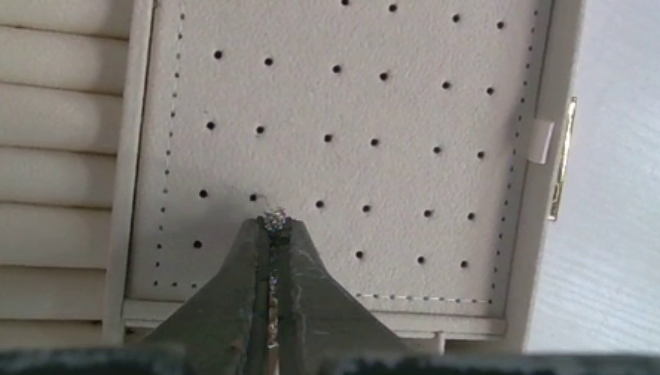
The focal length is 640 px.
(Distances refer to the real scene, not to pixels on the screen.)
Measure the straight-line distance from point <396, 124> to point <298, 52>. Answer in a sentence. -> It's about 30mm.
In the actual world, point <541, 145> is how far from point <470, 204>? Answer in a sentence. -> The distance is about 23mm.
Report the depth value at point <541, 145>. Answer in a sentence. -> It's about 159mm away.
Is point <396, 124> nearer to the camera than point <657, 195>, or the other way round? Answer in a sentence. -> Point <396, 124> sits closer.
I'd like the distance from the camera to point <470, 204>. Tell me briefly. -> Maybe 166mm.
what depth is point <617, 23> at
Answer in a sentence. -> The camera is 255mm from point <617, 23>.
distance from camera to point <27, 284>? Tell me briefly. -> Somewhere near 146mm.
